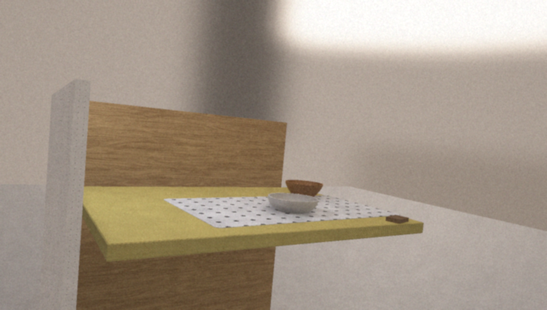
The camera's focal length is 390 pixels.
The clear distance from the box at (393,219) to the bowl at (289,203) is 17.4 centimeters.
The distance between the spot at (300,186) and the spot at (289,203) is 26.9 centimeters.
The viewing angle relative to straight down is 87 deg.
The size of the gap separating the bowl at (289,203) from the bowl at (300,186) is 13.9 centimeters.
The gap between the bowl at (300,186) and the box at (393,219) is 26.7 centimeters.
